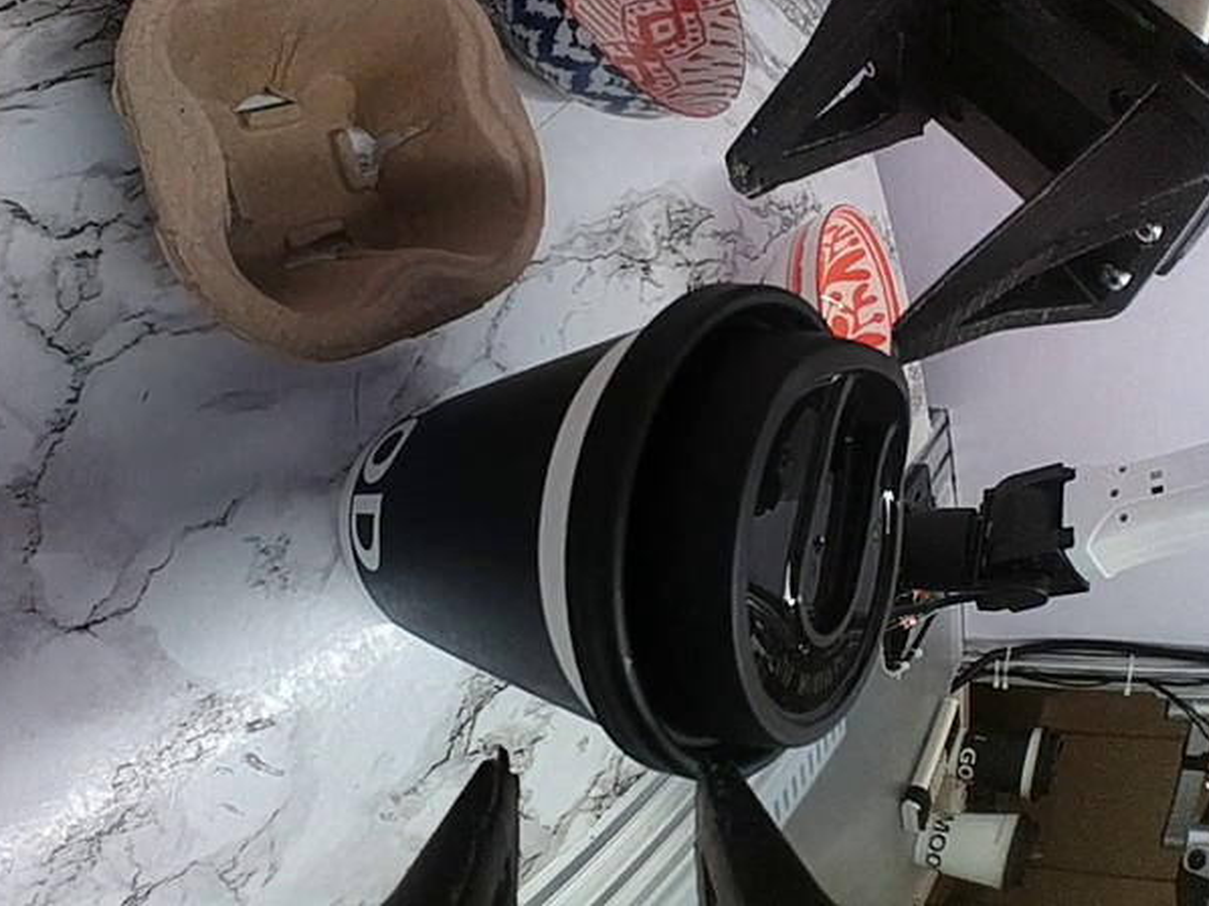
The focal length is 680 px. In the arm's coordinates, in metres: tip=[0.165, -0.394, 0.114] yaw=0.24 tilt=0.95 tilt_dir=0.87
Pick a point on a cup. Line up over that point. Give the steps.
Cup: pixel (548, 522)
Where the gripper would land: (312, 660)
Gap right in the image ≈ -0.002 m
Gap up in the image ≈ 0.041 m
Image right, in the arm's axes = (cos(yaw), sin(yaw)) = (cos(0.24), sin(0.24)) = (0.971, 0.238)
Image up, in the arm's axes = (-sin(yaw), cos(yaw)) = (-0.238, 0.971)
Move = gap right × image right + gap up × image up = -0.002 × (0.971, 0.238) + 0.041 × (-0.238, 0.971) = (-0.012, 0.039) m
Target = tip + move = (0.165, -0.394) + (-0.012, 0.039) = (0.153, -0.355) m
Distance to move = √((-0.012)² + 0.039²) = 0.041 m
Lined up before moving (within 0.02 m)? 0.041 ≥ 0.02, so no
